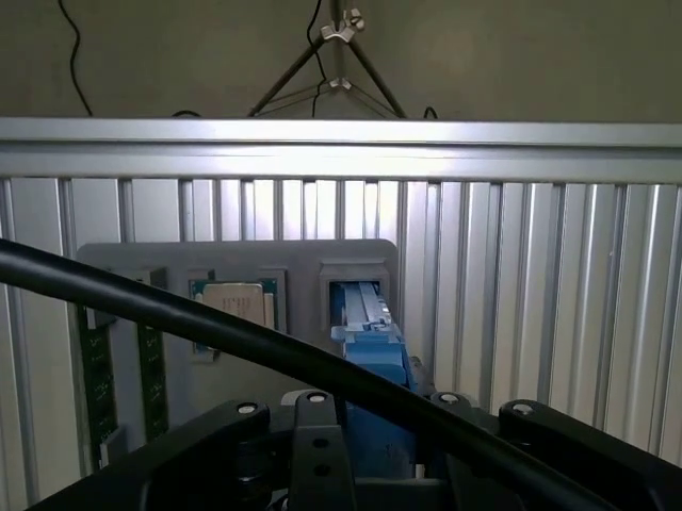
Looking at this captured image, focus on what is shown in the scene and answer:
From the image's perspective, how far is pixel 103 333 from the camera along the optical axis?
266 millimetres

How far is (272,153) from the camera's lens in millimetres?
269

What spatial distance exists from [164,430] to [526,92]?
116.4cm

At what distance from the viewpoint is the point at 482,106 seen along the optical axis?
3.603 ft

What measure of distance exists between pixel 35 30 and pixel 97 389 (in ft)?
4.01

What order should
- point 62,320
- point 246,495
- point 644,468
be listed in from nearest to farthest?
1. point 644,468
2. point 246,495
3. point 62,320

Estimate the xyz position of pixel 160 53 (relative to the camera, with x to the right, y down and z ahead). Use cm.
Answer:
(-46.5, -53.3, 107.2)

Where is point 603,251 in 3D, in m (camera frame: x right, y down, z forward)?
(0.174, -0.006, 0.276)

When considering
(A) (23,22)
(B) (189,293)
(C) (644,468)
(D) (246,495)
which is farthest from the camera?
(A) (23,22)

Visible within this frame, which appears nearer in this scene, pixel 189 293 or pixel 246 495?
pixel 246 495

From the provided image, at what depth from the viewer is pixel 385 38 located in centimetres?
108.5

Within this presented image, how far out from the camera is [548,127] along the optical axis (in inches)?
10.44

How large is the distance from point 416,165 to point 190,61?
40.22 inches

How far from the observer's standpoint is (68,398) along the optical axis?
0.29 m

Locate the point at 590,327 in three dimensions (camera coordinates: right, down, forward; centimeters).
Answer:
(16.9, 4.6, 28.1)

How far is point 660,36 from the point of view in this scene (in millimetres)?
1092

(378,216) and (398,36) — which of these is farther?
(398,36)

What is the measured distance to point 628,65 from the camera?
3.594 feet

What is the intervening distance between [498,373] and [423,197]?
13.0 cm

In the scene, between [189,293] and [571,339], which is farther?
[571,339]

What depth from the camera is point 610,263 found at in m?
0.28

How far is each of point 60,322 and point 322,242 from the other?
185 millimetres

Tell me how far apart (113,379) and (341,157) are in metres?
0.21
